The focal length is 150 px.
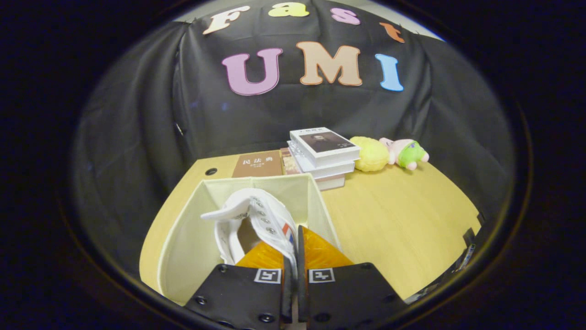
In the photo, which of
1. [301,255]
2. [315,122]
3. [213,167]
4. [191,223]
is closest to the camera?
[301,255]

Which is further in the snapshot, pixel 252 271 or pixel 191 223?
pixel 191 223

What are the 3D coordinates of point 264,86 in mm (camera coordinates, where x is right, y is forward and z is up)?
(-163, 651, 497)

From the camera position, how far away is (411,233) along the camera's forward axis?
26.9 centimetres

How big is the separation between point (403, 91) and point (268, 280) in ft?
3.808

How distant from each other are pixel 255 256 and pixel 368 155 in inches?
19.46

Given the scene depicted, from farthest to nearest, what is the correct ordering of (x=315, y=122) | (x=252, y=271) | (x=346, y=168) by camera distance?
1. (x=315, y=122)
2. (x=346, y=168)
3. (x=252, y=271)

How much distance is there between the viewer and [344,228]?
331 mm

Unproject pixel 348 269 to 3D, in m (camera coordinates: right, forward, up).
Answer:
(0.029, 0.063, -0.063)

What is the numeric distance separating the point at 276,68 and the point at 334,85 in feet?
1.082

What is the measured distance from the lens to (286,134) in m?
0.832

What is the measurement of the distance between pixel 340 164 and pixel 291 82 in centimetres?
57.6

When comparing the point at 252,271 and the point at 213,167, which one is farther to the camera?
the point at 213,167

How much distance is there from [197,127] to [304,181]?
32.21 inches

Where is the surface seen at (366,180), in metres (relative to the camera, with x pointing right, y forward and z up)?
(0.241, 0.479, -0.038)

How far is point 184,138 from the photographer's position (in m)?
0.706

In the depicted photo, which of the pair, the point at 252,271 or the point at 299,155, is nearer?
the point at 252,271

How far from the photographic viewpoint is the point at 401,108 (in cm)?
73.0

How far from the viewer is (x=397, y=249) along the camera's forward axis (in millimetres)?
245

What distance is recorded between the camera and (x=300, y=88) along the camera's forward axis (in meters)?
0.681

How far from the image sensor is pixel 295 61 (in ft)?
1.894

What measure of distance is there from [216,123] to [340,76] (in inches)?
29.86

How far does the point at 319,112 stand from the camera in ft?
2.531
